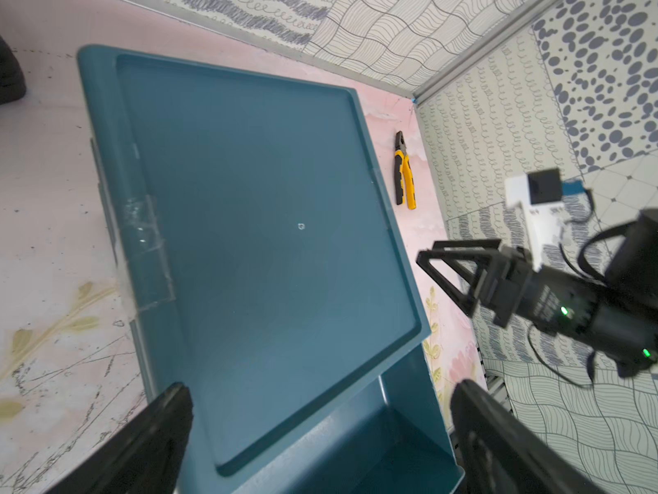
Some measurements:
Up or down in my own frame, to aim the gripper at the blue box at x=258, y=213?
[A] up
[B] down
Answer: [A]
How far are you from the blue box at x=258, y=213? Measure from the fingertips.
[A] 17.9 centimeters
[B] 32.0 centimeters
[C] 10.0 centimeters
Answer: [C]
